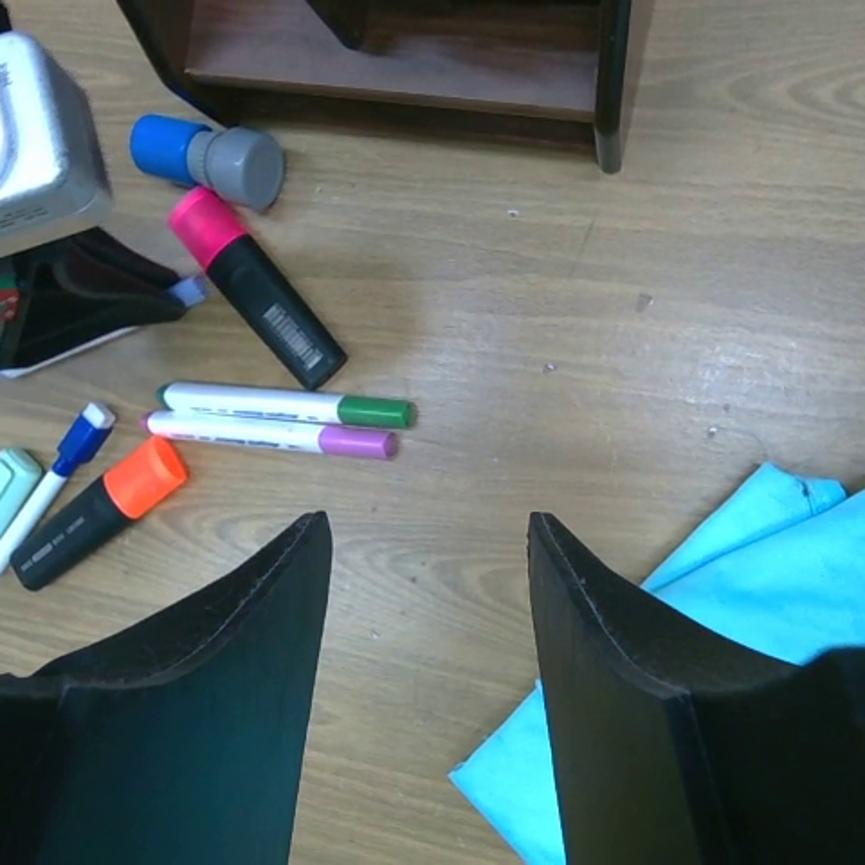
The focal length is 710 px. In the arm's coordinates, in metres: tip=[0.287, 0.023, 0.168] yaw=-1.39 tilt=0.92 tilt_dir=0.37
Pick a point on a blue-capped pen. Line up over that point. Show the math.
Blue-capped pen: at (92, 427)
Going straight down, the gripper lands at: (530, 491)
Offset right in the picture ≈ -0.208 m
Offset up in the picture ≈ 0.030 m
Picture right, in the arm's axes = (cos(yaw), sin(yaw)) = (cos(-1.39), sin(-1.39)) = (0.180, -0.984)
Picture up, in the arm's axes = (-sin(yaw), cos(yaw)) = (0.984, 0.180)
Move = offset right · picture right + offset up · picture up = -0.208 · (0.180, -0.984) + 0.030 · (0.984, 0.180) = (-0.008, 0.210) m
Goal = tip + move = (0.287, 0.023) + (-0.008, 0.210) = (0.279, 0.233) m
Length of the move = √((-0.008)² + 0.210²) = 0.210 m
Lined up already (within 0.02 m)? 0.210 ≥ 0.02, so no
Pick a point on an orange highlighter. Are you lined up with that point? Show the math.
Orange highlighter: at (152, 473)
Going straight down, the gripper lands at: (530, 491)
Offset right in the picture ≈ -0.171 m
Offset up in the picture ≈ 0.009 m
Picture right, in the arm's axes = (cos(yaw), sin(yaw)) = (cos(-1.39), sin(-1.39)) = (0.180, -0.984)
Picture up, in the arm's axes = (-sin(yaw), cos(yaw)) = (0.984, 0.180)
Move = offset right · picture right + offset up · picture up = -0.171 · (0.180, -0.984) + 0.009 · (0.984, 0.180) = (-0.022, 0.170) m
Goal = tip + move = (0.287, 0.023) + (-0.022, 0.170) = (0.265, 0.193) m
Length of the move = √((-0.022)² + 0.170²) = 0.171 m
Lined up (within 0.02 m)? 0.171 ≥ 0.02, so no
